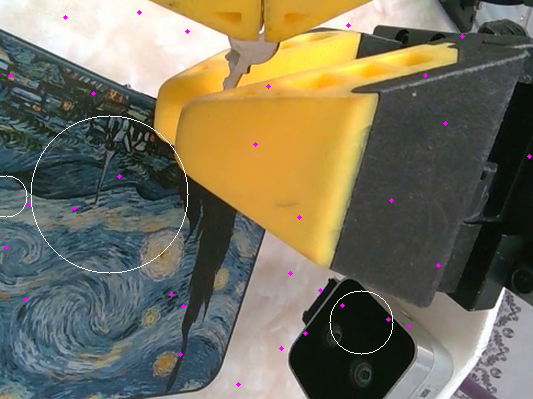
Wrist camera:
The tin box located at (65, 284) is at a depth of 16.3 cm.
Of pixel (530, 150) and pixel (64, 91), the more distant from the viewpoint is pixel (64, 91).
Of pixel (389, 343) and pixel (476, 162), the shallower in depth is pixel (476, 162).
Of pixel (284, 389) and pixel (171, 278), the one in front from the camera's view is pixel (171, 278).
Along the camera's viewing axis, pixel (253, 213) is 8.6 cm out.
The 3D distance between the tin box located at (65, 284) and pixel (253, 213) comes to 11.0 cm.
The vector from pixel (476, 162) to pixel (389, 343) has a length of 7.3 cm.
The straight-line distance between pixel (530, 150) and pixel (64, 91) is 14.3 cm.
